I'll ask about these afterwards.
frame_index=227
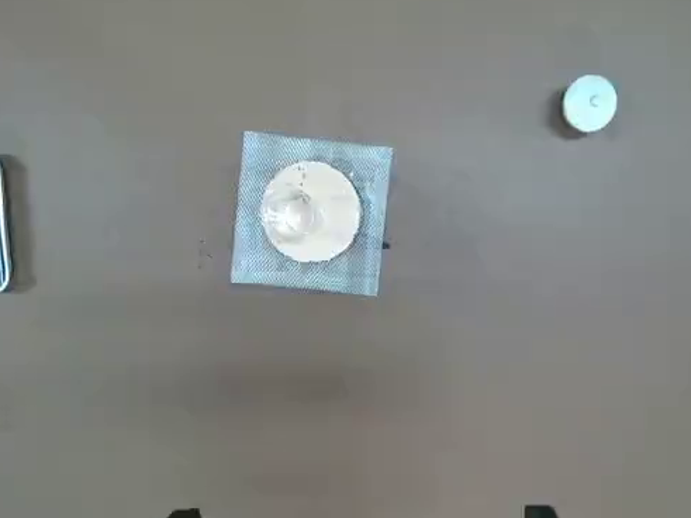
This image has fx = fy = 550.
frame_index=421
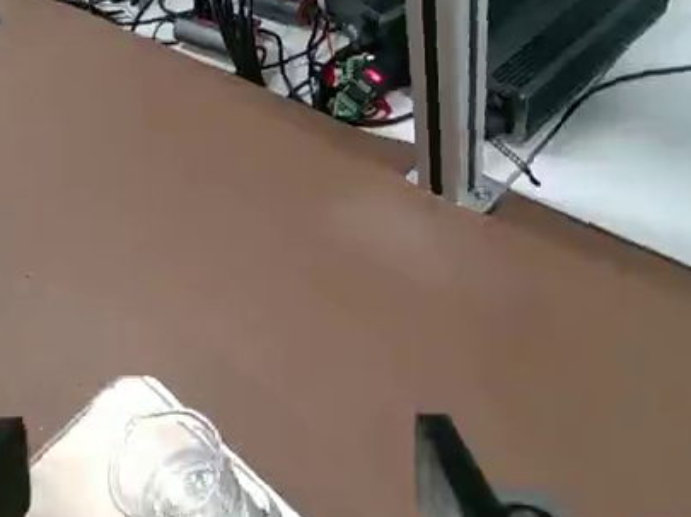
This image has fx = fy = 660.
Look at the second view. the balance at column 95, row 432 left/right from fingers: 9.9 cm left
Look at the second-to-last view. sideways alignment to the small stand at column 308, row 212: 6.7 cm left
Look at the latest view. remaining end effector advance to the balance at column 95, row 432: 24.7 cm
